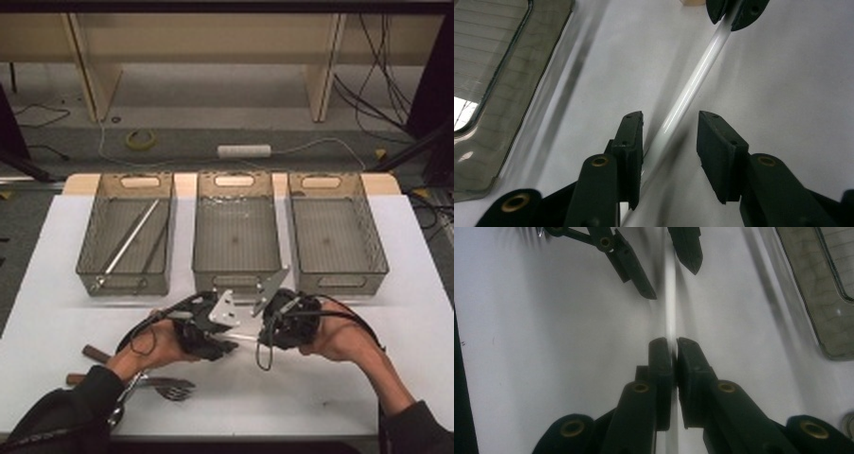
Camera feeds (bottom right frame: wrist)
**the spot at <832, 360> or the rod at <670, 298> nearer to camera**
the rod at <670, 298>

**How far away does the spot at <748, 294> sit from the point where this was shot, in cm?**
15.0 cm

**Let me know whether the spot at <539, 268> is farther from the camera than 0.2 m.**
no

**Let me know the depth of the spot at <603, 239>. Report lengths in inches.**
4.3 in

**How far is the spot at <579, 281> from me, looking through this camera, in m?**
0.149 m

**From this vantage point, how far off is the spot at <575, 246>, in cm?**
15.3 cm

